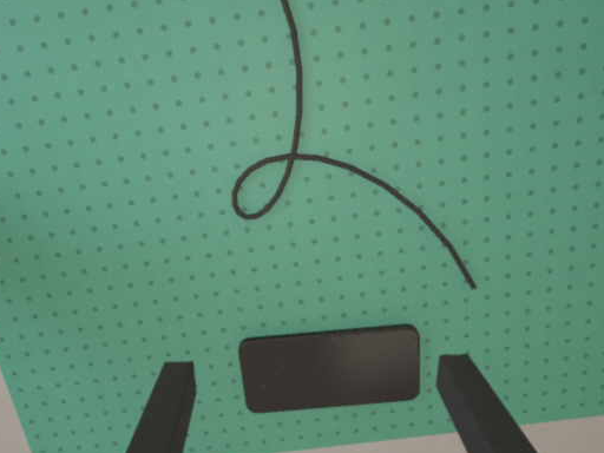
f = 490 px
Query: Tell me the distance between the spot at [492, 63] and the phone at [330, 368]. Use a full sentence.
Result: In the real scene, the spot at [492, 63] and the phone at [330, 368] are separated by 0.254 m, point to point.
Query: 0.2 m: is the phone at [330, 368] farther than that from the camera?
Result: Yep
Query: Please tell me the depth of the spot at [196, 210] as seen from the camera. Use a full sentence.
Result: The z-distance from the camera to the spot at [196, 210] is 0.356 m.
Query: how far between the spot at [196, 210] and the spot at [571, 54]
Use a full sentence.
Result: A straight line from the spot at [196, 210] to the spot at [571, 54] would be 0.278 m long.
Query: How far from the camera would you say the spot at [571, 54] is? Use a full sentence.
Result: The distance from the camera to the spot at [571, 54] is 0.335 m.
Query: Depth of the spot at [572, 425] from the viewer? Tell me briefly.
Result: The spot at [572, 425] is at a depth of 1.467 m.
Query: Is it the spot at [316, 329] or the spot at [492, 63] that's farther from the camera? Use a full sentence.
Result: Depth comparison of the spot at [316, 329] and the spot at [492, 63]: the farther is the spot at [316, 329].
Query: how far away is the spot at [260, 222] from the camera in this shot
Use a full sentence.
Result: From the viewpoint of this photo, the spot at [260, 222] is 0.361 m away.
